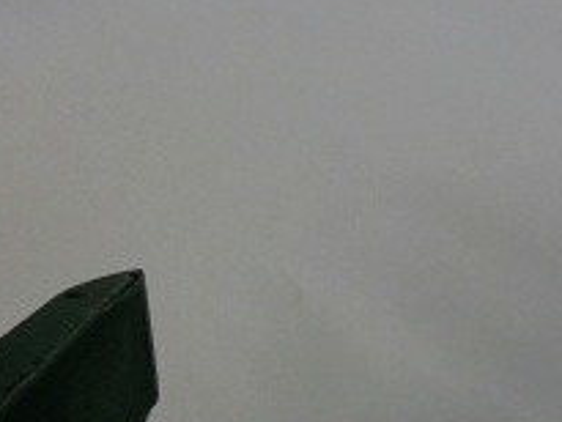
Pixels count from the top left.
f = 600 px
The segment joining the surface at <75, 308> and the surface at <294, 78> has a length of 16 cm.
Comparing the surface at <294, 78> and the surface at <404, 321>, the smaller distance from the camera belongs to the surface at <404, 321>.
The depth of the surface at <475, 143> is 19 cm.
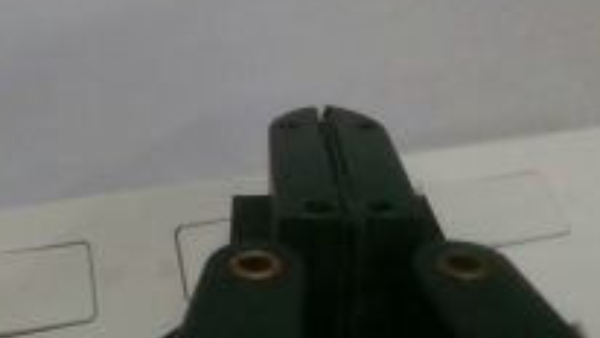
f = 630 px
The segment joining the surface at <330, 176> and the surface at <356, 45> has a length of 9 cm.
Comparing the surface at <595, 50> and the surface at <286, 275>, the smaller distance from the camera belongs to the surface at <286, 275>.
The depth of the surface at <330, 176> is 9 cm.
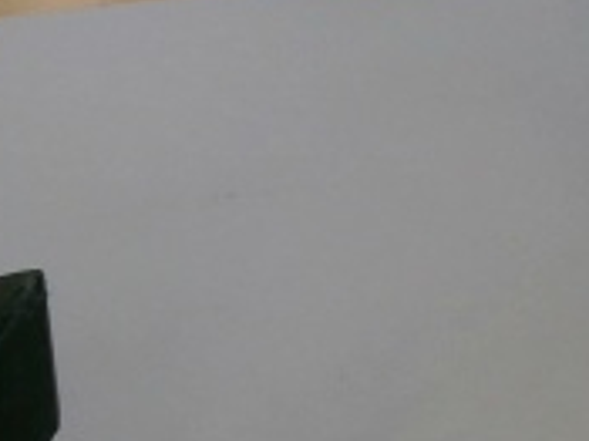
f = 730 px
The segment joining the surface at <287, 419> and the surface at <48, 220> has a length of 11 cm.
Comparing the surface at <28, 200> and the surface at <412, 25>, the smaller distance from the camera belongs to the surface at <28, 200>.
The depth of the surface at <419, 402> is 22 cm.
